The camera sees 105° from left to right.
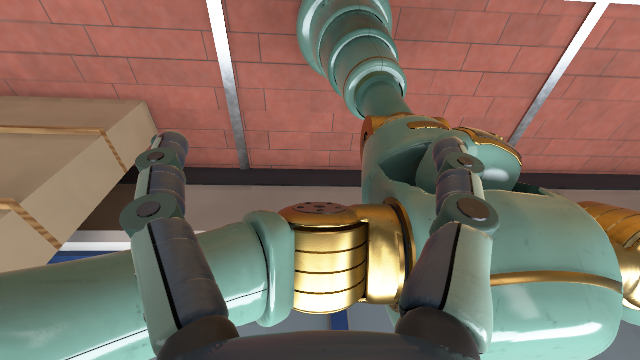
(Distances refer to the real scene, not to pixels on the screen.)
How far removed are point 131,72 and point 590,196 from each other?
3302 mm

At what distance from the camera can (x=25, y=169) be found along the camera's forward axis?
3.376 feet

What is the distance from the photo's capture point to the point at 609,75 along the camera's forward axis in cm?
156.8

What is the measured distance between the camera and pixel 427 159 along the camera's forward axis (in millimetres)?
300

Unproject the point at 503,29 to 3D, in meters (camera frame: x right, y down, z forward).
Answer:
(1.014, -0.832, 1.380)

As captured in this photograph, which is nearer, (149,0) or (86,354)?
(86,354)

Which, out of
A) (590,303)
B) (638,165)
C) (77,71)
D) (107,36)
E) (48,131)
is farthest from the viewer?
(638,165)

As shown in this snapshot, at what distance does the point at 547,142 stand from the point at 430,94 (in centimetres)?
107.8

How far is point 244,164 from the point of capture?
1.902 m

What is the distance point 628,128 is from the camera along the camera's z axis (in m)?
1.830

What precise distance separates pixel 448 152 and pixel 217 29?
5.167 ft

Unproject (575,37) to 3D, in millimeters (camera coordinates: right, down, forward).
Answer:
(1435, -800, 1402)

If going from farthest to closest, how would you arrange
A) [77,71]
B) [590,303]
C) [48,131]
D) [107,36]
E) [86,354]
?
[77,71], [107,36], [48,131], [590,303], [86,354]

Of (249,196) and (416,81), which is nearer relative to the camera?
(416,81)

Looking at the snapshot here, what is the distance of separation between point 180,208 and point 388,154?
313 millimetres

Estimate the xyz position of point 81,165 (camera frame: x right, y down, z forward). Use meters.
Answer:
(-1.085, -0.066, 1.135)

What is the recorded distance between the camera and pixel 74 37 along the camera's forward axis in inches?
52.55

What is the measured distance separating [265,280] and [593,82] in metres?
2.379

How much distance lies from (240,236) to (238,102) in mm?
1561

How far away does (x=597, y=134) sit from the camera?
6.085 ft

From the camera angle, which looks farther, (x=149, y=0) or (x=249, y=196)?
(x=249, y=196)

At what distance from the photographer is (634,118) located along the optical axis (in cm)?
177.6

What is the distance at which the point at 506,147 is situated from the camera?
275mm
